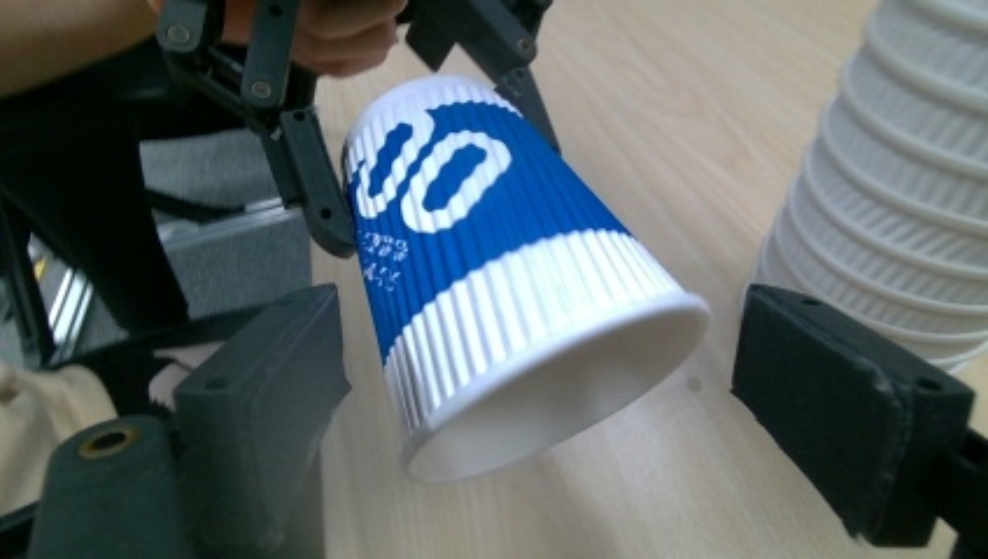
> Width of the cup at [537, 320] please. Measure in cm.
6.0
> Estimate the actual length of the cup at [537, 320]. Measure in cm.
9.8
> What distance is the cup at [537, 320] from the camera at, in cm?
8.6
